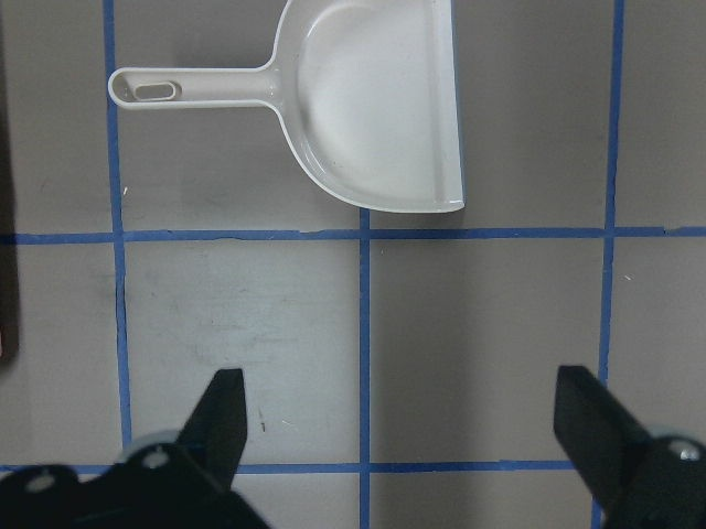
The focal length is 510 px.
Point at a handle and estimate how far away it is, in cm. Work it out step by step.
Pixel: (136, 88)
Endpoints: (108, 88), (279, 86)
Size in the image = sqrt((279 - 108)**2 + (88 - 86)**2) = 171 px
True size ~ 13.7 cm
Distance = focal length * true size / size in the image = 510 * 13.7 / 171 = 40.9 cm
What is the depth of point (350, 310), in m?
0.505
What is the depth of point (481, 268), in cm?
50.8
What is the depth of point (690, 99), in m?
0.494
